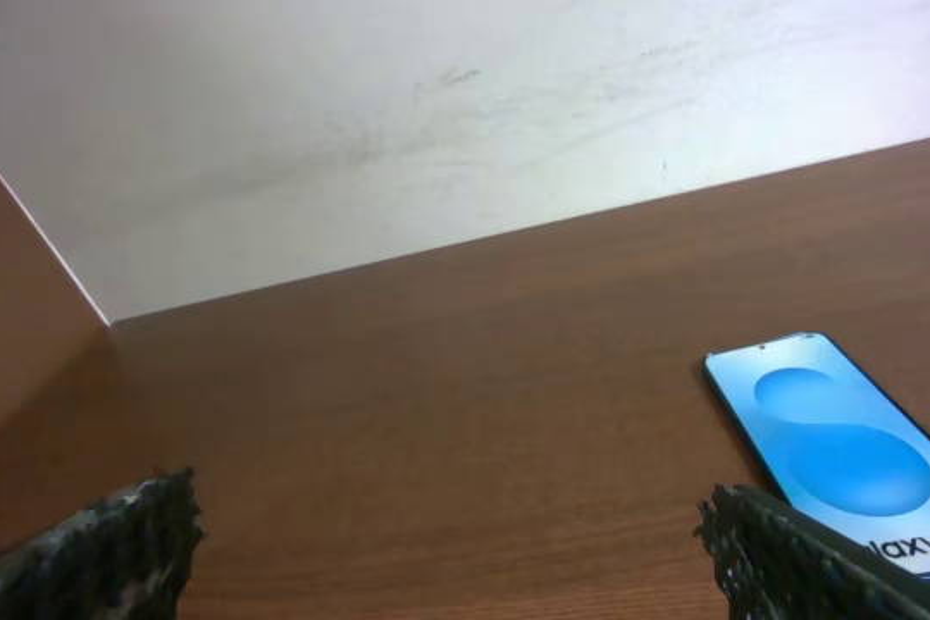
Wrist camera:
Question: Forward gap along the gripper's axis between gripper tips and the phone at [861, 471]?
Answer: 13.1 centimetres forward.

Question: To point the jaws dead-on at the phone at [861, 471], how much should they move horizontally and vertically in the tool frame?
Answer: You'd move 18.9 centimetres right and 11.1 centimetres down.

